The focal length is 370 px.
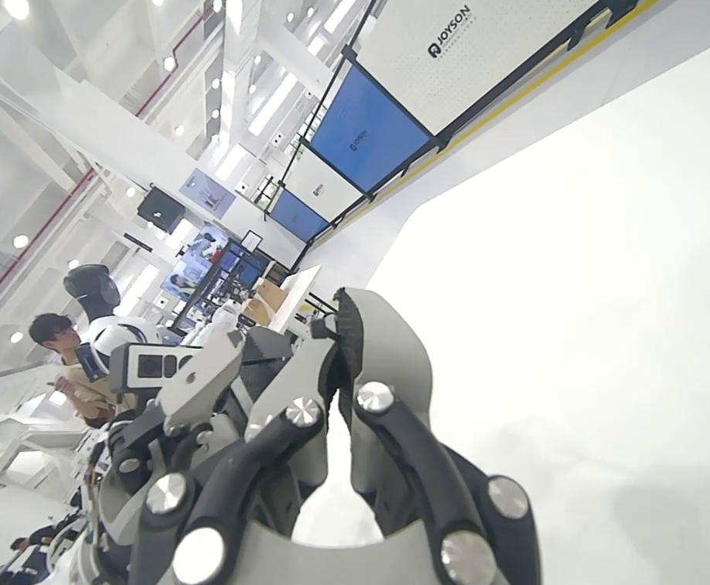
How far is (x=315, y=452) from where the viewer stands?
8.2cm

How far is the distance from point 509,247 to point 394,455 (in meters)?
0.350

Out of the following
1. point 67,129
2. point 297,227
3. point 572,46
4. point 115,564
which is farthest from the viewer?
point 297,227

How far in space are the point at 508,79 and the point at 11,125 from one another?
4872mm

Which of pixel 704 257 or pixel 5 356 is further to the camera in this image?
pixel 5 356

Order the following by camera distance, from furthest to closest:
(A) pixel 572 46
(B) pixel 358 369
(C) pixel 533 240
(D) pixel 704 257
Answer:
(A) pixel 572 46 > (C) pixel 533 240 > (D) pixel 704 257 > (B) pixel 358 369

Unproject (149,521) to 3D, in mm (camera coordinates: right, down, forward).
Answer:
(-41, 46, 64)

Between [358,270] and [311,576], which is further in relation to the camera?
[358,270]

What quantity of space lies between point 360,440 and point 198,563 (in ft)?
0.143

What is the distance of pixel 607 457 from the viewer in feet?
0.607

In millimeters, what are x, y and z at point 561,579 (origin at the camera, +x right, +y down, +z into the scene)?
(104, 145, 164)

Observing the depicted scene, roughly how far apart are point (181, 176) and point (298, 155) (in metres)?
1.327

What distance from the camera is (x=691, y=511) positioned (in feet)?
0.482

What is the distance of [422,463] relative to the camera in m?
0.071

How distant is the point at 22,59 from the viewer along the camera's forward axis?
3.033m

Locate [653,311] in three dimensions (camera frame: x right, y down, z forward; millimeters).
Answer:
(183, 13, 216)

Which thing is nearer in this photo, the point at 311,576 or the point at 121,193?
the point at 311,576

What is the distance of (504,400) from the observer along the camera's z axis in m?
0.263

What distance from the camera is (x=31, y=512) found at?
4.463 m

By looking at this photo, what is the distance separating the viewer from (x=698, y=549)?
137mm

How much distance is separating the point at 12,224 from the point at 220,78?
142.93 inches

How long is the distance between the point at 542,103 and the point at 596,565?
7.538ft

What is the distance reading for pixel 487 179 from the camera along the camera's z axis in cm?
52.0
